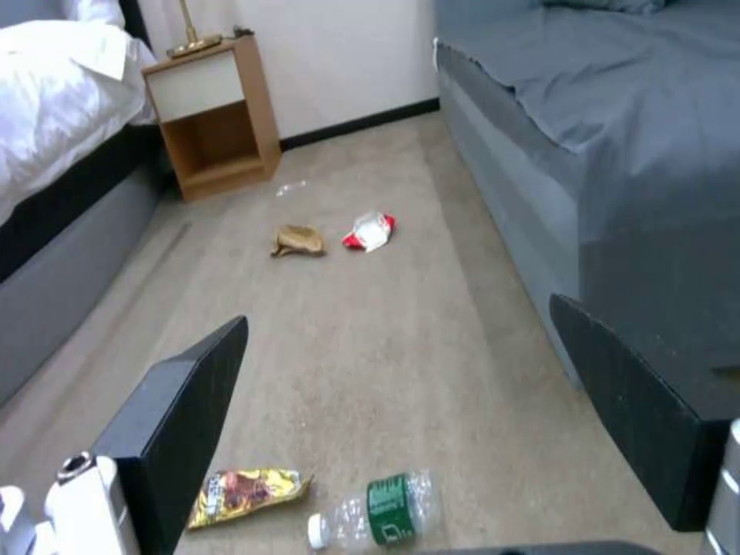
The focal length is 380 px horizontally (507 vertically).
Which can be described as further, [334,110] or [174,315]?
[334,110]

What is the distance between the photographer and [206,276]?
3.800 ft

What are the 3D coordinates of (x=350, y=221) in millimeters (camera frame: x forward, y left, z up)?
(1220, 64, 126)

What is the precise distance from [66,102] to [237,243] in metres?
0.58

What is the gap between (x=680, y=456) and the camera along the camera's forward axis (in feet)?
0.26

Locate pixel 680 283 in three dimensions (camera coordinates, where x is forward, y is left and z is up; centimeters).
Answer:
(44.5, -36.4, -0.8)

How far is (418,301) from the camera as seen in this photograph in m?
0.87

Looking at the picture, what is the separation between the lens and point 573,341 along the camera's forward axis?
0.386ft

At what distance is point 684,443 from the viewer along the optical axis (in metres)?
0.08

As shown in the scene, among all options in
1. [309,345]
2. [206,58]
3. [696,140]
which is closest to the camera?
[696,140]

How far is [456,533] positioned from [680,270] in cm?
36.2

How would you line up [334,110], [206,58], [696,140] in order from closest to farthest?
[696,140]
[206,58]
[334,110]

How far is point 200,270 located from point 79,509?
48.82 inches

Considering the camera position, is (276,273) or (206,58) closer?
(276,273)

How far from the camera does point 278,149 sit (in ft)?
6.18

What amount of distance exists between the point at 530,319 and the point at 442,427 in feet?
0.87

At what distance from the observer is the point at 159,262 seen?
1.30m

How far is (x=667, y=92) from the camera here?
1.709ft

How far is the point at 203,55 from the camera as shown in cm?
146.5

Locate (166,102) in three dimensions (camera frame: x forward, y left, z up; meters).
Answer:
(1.528, 0.822, 0.520)

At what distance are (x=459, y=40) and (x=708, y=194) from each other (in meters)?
0.95

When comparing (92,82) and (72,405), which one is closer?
(72,405)

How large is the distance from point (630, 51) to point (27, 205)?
1.46 m
